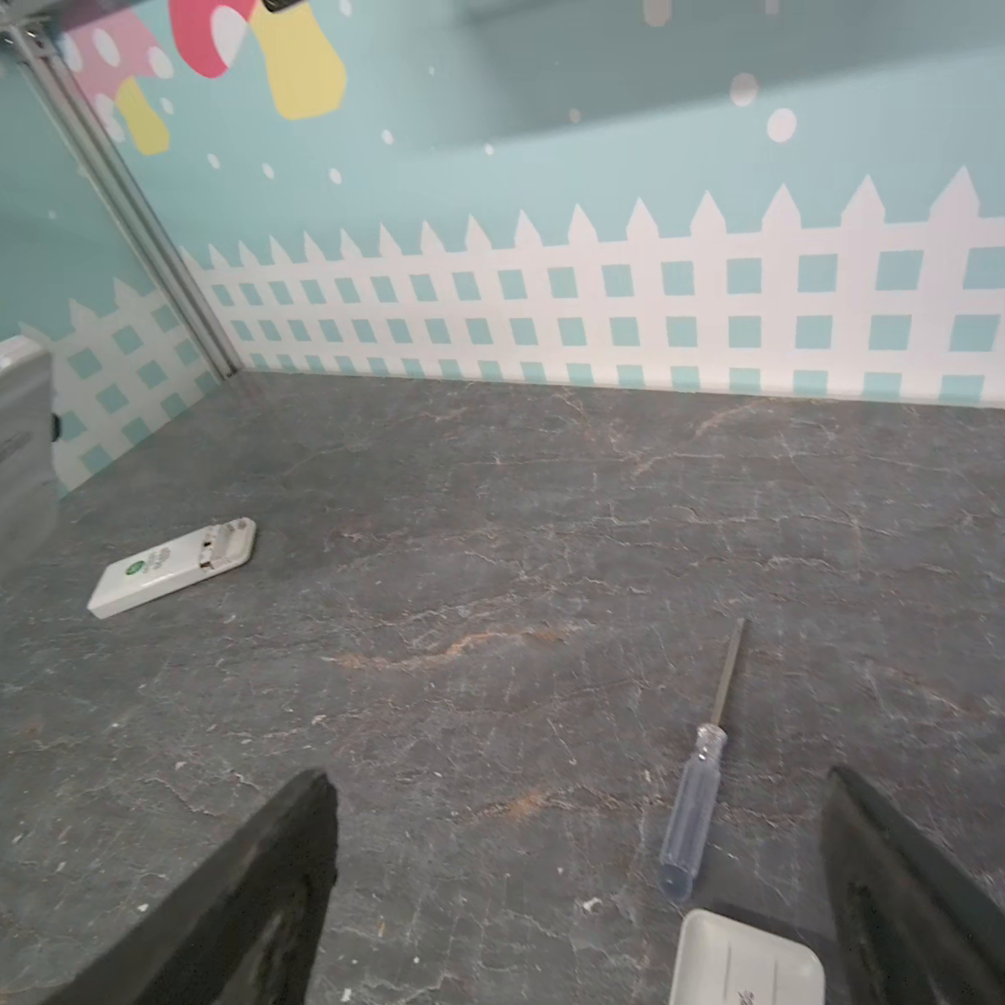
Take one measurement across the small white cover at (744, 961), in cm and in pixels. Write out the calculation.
True size ≈ 5.6 cm
Opposite edges: (675, 961), (821, 961)
Apparent size = 821 − 675 = 146 px
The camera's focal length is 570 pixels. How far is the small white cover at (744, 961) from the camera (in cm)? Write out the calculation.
Depth = focal length × true size / apparent size = 570 × 5.6 / 146 = 21.9 cm
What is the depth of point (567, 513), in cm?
45.5
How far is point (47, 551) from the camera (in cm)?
57.6
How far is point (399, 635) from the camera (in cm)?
39.8
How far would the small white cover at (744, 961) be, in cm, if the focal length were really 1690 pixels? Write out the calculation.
Depth = focal length × true size / apparent size = 1690 × 5.6 / 146 = 64.8 cm
